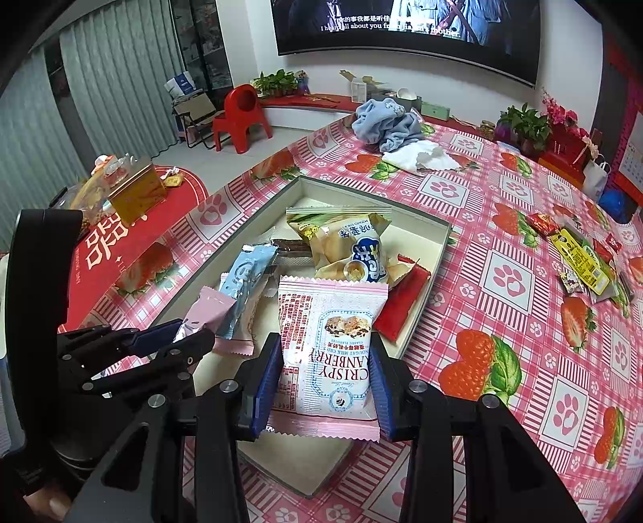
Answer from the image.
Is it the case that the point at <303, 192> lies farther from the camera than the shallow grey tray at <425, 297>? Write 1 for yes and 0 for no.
1
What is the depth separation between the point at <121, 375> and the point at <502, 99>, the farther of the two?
Approx. 0.816 m
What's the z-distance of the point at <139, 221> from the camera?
Approx. 0.586 m
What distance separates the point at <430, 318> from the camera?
Approx. 0.221 m
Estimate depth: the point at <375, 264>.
Approx. 0.196 m
